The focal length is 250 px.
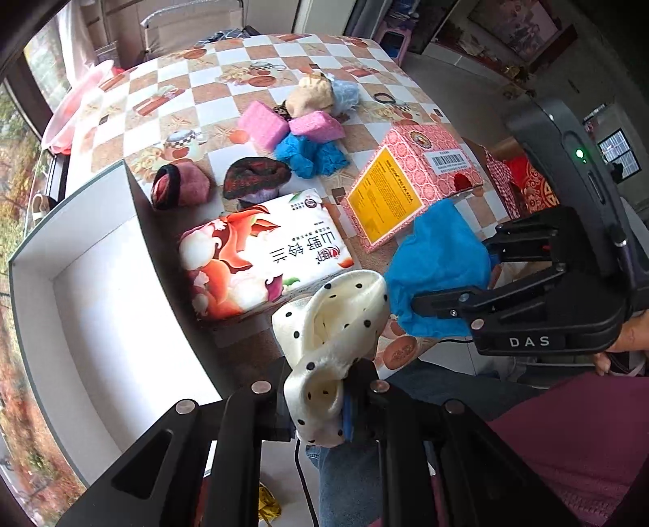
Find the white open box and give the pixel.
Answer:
(101, 304)

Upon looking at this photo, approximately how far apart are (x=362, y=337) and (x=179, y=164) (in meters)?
0.293

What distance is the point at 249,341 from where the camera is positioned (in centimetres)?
25.5

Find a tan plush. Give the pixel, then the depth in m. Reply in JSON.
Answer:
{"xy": [312, 95], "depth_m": 0.242}

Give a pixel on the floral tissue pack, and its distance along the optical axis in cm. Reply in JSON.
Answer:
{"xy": [259, 259], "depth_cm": 21.1}

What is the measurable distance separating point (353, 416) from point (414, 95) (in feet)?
2.092

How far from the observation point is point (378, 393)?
0.245 ft

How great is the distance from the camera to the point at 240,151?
1.000 ft

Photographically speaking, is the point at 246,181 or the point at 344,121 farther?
the point at 344,121

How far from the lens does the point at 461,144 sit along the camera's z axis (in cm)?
43.0

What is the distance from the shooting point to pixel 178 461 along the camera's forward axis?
0.043 metres

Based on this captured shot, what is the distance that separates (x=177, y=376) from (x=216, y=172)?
25.5 cm

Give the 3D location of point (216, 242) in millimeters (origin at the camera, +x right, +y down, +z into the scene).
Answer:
(-90, -31, 207)

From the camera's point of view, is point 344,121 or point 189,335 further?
point 344,121

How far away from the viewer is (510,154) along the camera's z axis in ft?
2.059

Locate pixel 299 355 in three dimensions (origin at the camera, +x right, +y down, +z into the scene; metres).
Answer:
(-0.006, 0.026, 0.079)

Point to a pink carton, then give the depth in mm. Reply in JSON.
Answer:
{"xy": [410, 182], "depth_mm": 193}

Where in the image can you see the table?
(194, 77)

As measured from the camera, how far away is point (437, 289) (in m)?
0.149

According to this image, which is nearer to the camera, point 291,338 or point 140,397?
point 291,338

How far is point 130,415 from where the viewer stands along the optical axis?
195mm

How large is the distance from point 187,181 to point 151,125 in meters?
0.182
